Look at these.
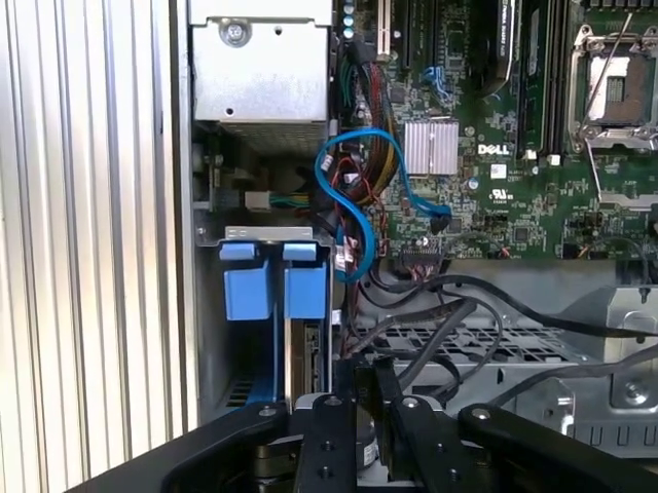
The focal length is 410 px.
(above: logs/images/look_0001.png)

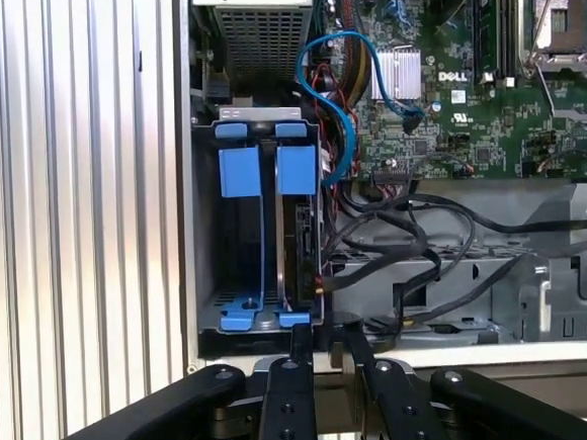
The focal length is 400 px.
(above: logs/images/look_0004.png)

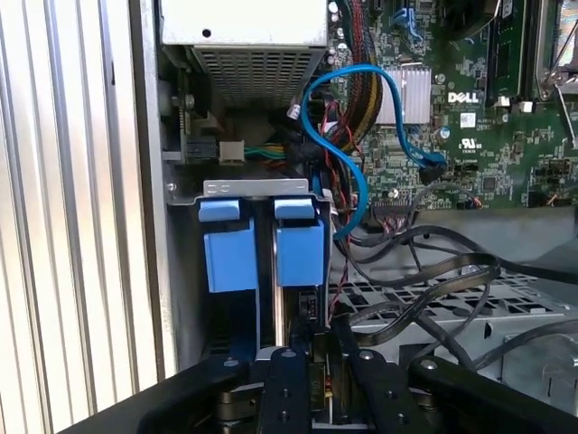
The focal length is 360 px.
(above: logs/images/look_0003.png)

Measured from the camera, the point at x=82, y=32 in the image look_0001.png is 33.8 cm away.
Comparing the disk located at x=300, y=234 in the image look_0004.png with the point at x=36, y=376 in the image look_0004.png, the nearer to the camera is the disk located at x=300, y=234 in the image look_0004.png.
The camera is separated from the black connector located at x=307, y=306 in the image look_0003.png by 16.6 cm.
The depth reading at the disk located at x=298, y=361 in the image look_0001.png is 21.8 cm.
